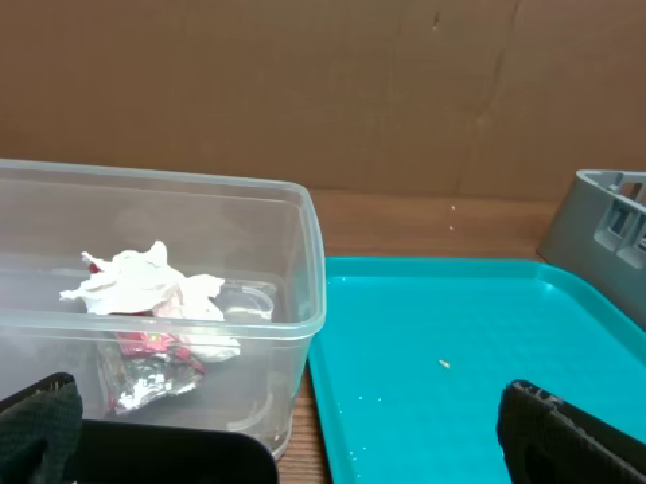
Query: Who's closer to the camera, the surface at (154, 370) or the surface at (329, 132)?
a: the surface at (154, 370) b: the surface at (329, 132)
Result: a
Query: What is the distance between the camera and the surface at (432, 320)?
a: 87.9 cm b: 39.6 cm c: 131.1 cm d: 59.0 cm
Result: b
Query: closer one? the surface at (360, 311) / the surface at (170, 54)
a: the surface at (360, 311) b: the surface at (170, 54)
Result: a
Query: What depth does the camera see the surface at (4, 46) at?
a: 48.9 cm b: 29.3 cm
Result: a
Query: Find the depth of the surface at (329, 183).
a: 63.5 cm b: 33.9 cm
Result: a
